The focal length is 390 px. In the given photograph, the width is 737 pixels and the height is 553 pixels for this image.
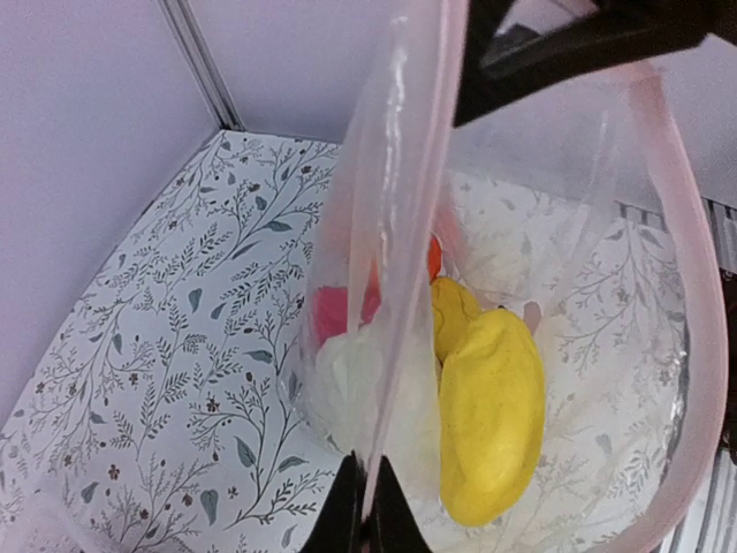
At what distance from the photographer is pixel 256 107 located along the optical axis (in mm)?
605

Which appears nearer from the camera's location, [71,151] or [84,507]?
[84,507]

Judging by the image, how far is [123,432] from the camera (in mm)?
340

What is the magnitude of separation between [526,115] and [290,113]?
359 millimetres

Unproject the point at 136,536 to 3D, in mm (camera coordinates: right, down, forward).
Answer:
(-222, 257, 277)

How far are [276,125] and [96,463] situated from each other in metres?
0.562

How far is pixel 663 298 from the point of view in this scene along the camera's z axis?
12.68 inches

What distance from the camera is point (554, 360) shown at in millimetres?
315

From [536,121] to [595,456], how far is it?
36.4 cm

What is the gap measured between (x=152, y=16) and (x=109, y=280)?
39.5cm

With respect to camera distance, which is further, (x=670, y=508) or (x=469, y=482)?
(x=670, y=508)

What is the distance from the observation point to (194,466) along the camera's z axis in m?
0.313

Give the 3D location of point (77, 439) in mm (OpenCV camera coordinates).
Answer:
(-331, 193, 340)

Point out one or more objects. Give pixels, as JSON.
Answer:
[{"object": "red pepper", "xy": [332, 315]}, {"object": "white cauliflower", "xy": [358, 381]}, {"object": "orange fruit", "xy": [434, 257]}]

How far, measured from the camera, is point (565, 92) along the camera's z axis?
14.59 inches

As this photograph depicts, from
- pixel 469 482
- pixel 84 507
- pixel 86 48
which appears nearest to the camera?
pixel 469 482

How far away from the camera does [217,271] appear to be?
0.437 m

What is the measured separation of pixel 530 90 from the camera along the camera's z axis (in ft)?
0.257
